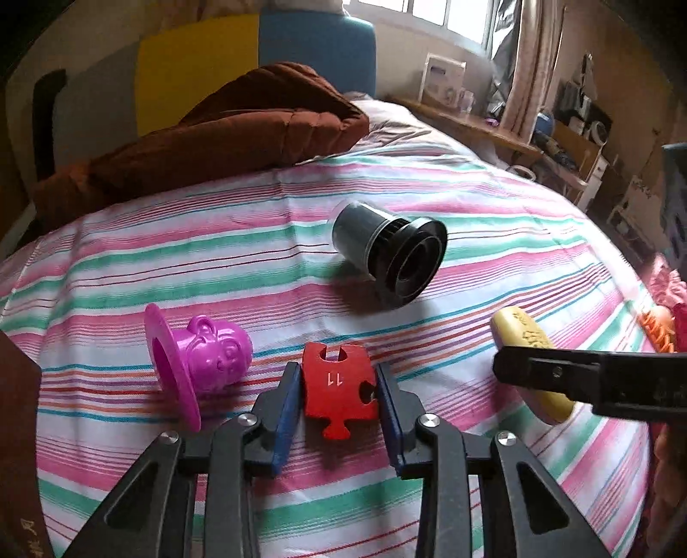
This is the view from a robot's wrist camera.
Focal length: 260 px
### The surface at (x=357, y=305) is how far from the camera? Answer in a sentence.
Seen from the camera, the surface at (x=357, y=305) lies at a depth of 157 millimetres.

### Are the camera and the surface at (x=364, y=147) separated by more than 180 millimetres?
Yes.

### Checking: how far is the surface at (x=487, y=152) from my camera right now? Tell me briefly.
The surface at (x=487, y=152) sits 706 millimetres from the camera.

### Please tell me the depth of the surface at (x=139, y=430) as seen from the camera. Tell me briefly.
The scene depth at the surface at (x=139, y=430) is 90 millimetres.

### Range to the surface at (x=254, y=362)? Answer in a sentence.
From the viewpoint of this photo, the surface at (x=254, y=362) is 127 millimetres away.

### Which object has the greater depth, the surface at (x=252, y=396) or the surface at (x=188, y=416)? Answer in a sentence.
Seen from the camera, of the surface at (x=252, y=396) and the surface at (x=188, y=416) the further one is the surface at (x=252, y=396).

